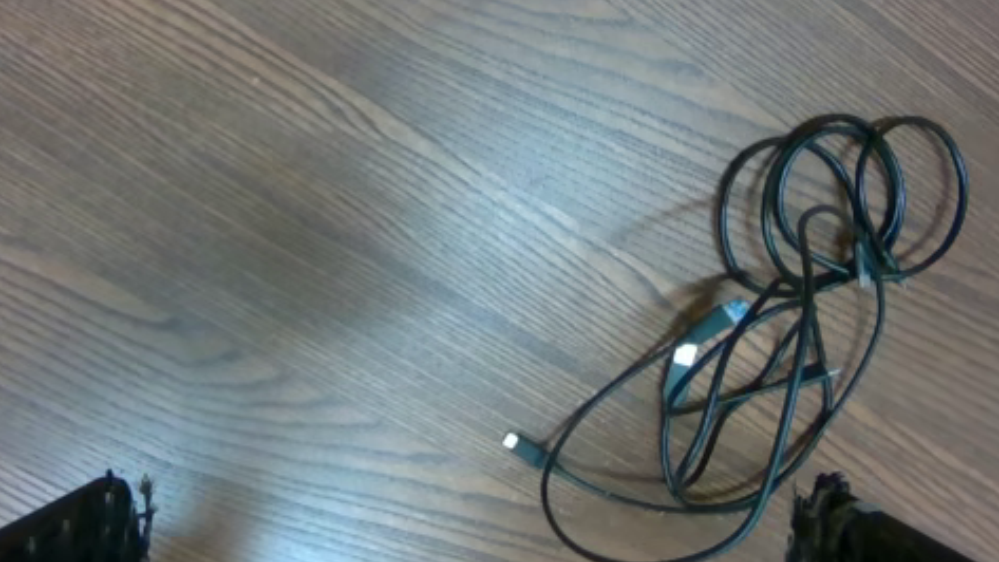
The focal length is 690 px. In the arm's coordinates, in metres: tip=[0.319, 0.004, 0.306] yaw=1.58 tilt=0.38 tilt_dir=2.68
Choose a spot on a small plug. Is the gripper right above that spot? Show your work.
Small plug: at (524, 446)
Going straight down, the gripper lands at: (380, 267)
Gap right in the picture ~ 0.088 m
Gap up in the picture ~ -0.113 m
Picture right, in the arm's axes = (cos(yaw), sin(yaw)) = (cos(1.58), sin(1.58)) = (-0.009, 1.000)
Picture up, in the arm's axes = (-sin(yaw), cos(yaw)) = (-1.000, -0.009)
Move = gap right * picture right + gap up * picture up = 0.088 * (-0.009, 1.000) + (-0.113) * (-1.000, -0.009) = (0.112, 0.089) m
New position = tip + move = (0.319, 0.004) + (0.112, 0.089) = (0.431, 0.093) m
Length of the move = sqrt(0.112**2 + 0.089**2) = 0.143 m
Lined up (within 0.02 m)? 0.143 >= 0.02, so no
